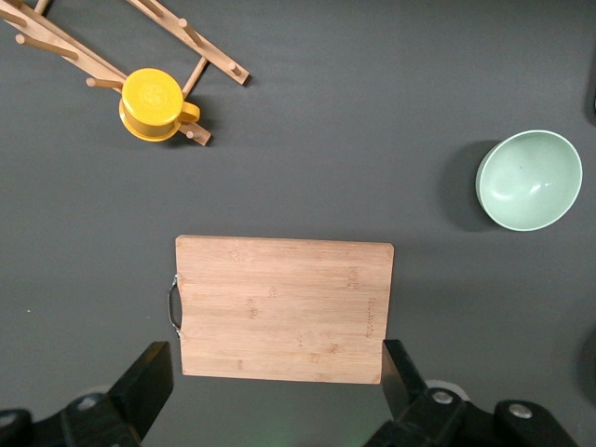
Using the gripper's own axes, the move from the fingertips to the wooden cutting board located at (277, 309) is 2.6 centimetres left, 10.2 centimetres down and 39.7 centimetres forward.
